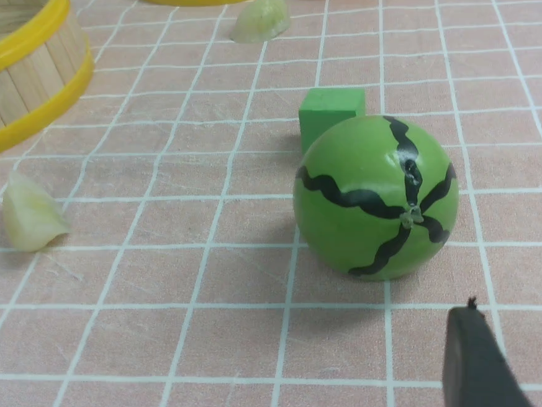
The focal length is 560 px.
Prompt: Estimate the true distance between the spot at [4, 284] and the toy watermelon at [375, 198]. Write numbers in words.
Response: twenty-one centimetres

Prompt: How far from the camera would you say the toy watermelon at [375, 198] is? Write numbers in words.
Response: twenty-three centimetres

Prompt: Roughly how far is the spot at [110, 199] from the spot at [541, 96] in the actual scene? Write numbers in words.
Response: twenty-nine centimetres

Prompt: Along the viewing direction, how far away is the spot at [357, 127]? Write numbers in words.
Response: twenty-five centimetres

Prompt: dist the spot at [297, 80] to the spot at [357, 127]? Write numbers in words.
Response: twenty centimetres

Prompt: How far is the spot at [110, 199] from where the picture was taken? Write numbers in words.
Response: thirty-six centimetres

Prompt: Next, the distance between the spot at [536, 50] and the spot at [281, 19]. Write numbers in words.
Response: twenty-one centimetres

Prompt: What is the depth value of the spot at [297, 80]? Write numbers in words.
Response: forty-three centimetres

